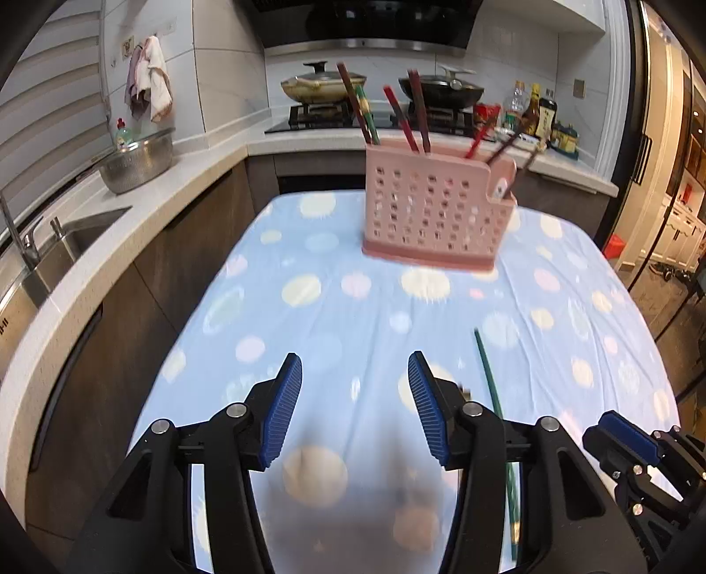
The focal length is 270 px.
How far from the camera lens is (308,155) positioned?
71.2 cm

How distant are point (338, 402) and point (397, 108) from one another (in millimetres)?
271

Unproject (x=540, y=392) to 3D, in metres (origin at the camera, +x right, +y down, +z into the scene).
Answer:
(0.183, 0.104, 0.205)

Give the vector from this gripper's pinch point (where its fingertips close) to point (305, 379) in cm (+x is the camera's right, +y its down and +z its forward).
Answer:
(-4.2, 4.7, 9.7)

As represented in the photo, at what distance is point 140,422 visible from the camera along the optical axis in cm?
17.8

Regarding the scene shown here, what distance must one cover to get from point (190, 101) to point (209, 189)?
0.368 m

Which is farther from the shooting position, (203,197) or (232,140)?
(232,140)

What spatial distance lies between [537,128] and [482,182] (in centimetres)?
98.1

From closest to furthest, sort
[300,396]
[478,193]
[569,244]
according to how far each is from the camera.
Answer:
[300,396] → [478,193] → [569,244]

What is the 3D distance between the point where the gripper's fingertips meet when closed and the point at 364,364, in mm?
115

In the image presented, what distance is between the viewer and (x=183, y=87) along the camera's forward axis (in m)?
0.536

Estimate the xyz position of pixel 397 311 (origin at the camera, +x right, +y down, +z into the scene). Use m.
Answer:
(0.046, 0.026, 0.285)

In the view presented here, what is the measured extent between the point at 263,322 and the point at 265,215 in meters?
0.234

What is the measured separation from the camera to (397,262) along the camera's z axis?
34.3 centimetres

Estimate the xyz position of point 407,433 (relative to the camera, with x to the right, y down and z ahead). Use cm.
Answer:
(4.3, 11.7, 19.1)

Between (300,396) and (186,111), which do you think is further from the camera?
(186,111)

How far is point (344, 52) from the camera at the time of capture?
878 mm

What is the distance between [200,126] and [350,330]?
0.809 metres

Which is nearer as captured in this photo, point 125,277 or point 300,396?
point 300,396

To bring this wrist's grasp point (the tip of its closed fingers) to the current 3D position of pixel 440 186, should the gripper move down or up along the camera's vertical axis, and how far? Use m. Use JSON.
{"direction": "up", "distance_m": 0.143}

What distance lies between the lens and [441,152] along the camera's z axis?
29.6 centimetres

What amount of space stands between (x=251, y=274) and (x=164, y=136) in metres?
0.547

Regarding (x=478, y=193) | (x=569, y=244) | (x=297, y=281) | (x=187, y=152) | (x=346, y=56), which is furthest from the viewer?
(x=346, y=56)

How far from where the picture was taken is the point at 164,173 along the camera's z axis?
561 mm

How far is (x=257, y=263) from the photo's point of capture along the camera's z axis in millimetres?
344

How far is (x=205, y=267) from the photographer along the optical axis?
0.589 meters

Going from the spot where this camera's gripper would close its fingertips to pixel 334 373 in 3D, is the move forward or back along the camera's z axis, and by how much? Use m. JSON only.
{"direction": "forward", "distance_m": 0.101}
